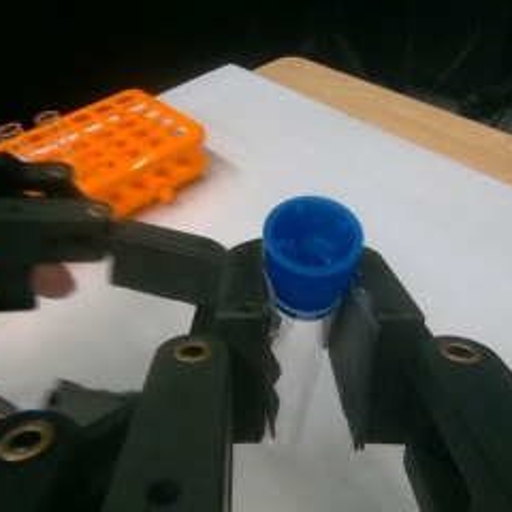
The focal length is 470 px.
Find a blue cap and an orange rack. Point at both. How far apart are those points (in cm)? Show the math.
Blue cap: pixel (312, 229), depth ≈ 9.3 cm
Orange rack: pixel (129, 144), depth ≈ 37.4 cm
Offset in the image plane ≈ 14.0 cm
Depth offset = 37.4 - 9.3 = 28.1 cm
Straight-line distance = √(offset in the image plane² + depth offset²) = √(14.0² + 28.1²) = 31.4 cm
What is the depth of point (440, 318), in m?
0.28
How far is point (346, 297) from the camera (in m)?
0.09
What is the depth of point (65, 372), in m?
0.28
